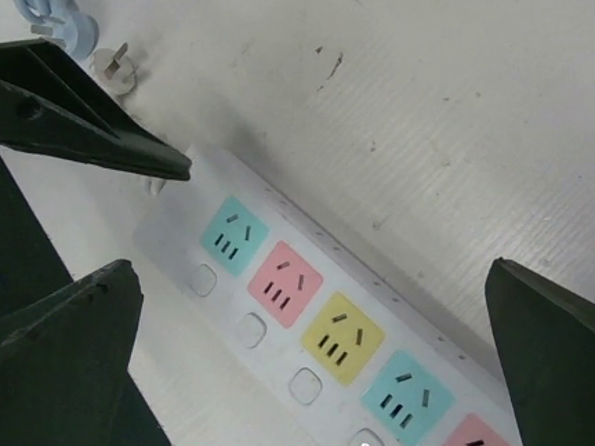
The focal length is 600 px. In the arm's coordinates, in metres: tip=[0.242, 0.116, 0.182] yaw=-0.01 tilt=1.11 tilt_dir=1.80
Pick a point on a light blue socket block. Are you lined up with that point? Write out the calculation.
Light blue socket block: pixel (406, 396)
Spot straight below the gripper: (461, 289)
Offset right in the picture ≈ -0.022 m
Offset up in the picture ≈ -0.048 m
Picture right, in the arm's axes = (cos(yaw), sin(yaw)) = (cos(-0.01), sin(-0.01)) = (1.000, -0.010)
Picture up, in the arm's axes = (-sin(yaw), cos(yaw)) = (0.010, 1.000)
Move = offset right × picture right + offset up × picture up = -0.022 × (1.000, -0.010) + (-0.048) × (0.010, 1.000) = (-0.022, -0.048) m
New position = tip + move = (0.242, 0.116) + (-0.022, -0.048) = (0.220, 0.068) m
Length of the move = √((-0.022)² + (-0.048)²) = 0.053 m
Lined up (within 0.02 m)? 0.053 ≥ 0.02, so no
